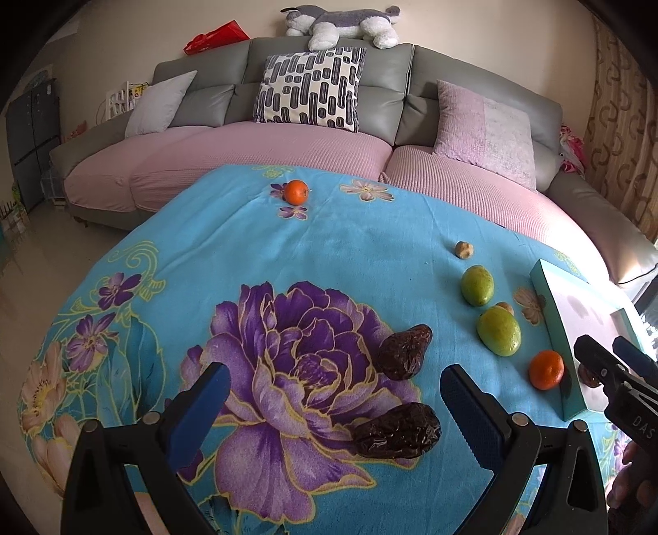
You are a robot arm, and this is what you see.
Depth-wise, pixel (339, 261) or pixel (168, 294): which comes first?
Pixel (168, 294).
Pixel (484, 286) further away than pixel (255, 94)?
No.
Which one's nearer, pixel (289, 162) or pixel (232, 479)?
Pixel (232, 479).
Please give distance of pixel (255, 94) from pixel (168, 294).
109.9 cm.
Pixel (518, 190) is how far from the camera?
55.9 cm.
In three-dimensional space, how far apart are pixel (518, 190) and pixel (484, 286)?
59.4 cm.
